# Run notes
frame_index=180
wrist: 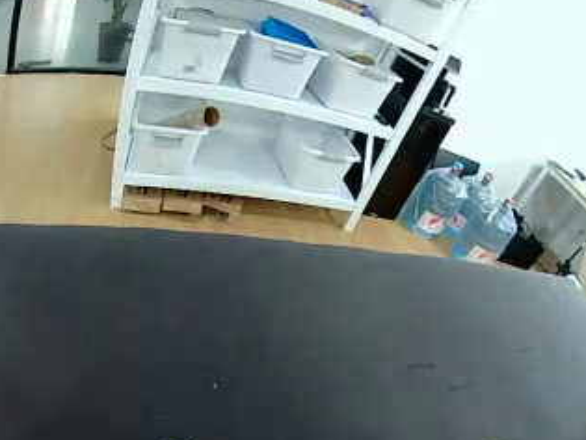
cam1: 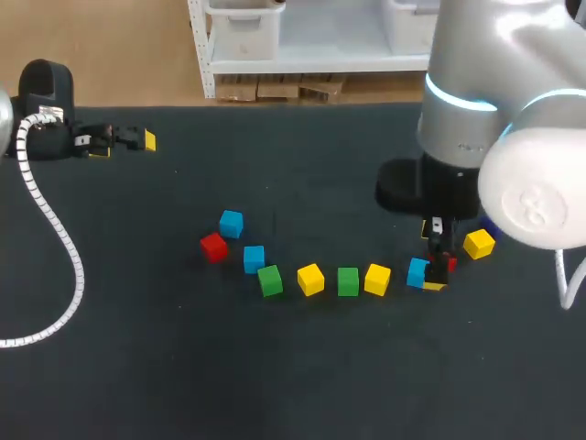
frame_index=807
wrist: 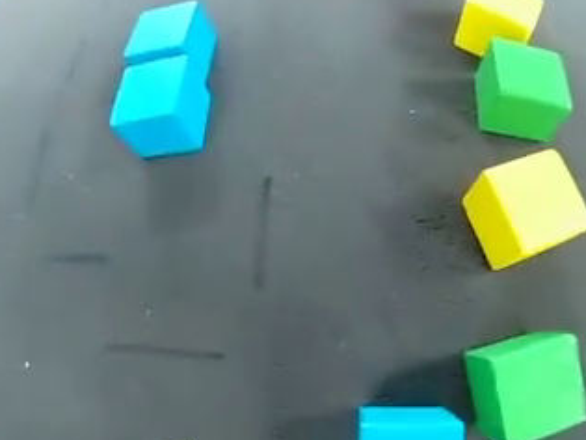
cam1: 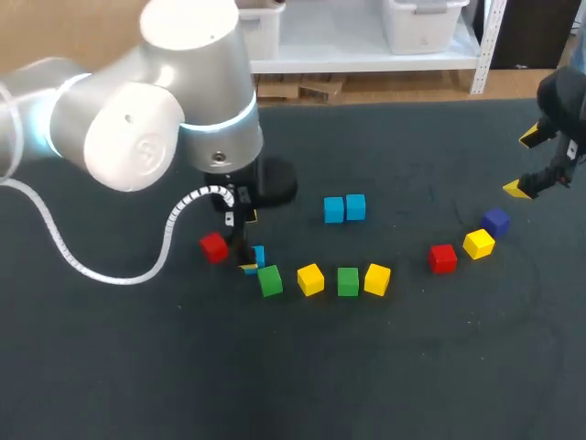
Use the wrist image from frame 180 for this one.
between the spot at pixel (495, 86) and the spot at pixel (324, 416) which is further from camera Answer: The spot at pixel (495, 86), it's more distant.
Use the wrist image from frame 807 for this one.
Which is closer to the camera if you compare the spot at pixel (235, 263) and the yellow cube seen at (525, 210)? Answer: The yellow cube seen at (525, 210) is nearer the lens.
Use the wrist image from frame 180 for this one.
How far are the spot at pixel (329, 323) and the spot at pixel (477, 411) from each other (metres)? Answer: 0.187 m
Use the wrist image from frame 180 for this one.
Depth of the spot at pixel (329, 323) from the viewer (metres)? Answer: The depth is 0.382 m.
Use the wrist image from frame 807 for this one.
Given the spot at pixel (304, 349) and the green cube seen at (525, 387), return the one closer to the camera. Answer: It's the green cube seen at (525, 387).
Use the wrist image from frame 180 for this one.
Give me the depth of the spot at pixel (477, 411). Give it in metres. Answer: Somewhere near 0.345 m.
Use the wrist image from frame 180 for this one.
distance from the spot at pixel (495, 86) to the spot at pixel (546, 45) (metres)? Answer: roughly 0.499 m
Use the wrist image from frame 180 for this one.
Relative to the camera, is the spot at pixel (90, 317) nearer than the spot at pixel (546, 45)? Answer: yes
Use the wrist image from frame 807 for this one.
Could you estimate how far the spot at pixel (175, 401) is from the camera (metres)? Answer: 0.133 m.
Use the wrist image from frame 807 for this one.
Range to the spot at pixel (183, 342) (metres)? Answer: Looks like 0.139 m.
